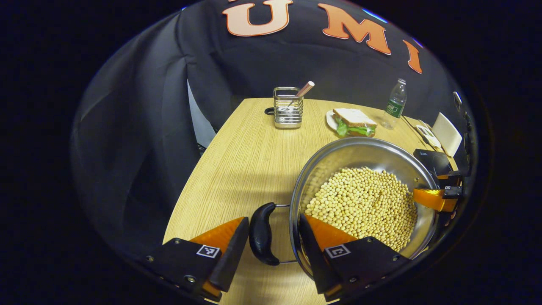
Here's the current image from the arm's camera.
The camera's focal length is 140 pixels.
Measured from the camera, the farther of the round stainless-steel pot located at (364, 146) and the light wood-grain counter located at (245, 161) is the light wood-grain counter.
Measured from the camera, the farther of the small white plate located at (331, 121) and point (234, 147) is the small white plate located at (331, 121).
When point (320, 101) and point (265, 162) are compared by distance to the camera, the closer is point (265, 162).
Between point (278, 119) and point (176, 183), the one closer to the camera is point (278, 119).
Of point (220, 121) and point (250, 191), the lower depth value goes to point (250, 191).
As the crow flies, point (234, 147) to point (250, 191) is 11.1 centimetres.
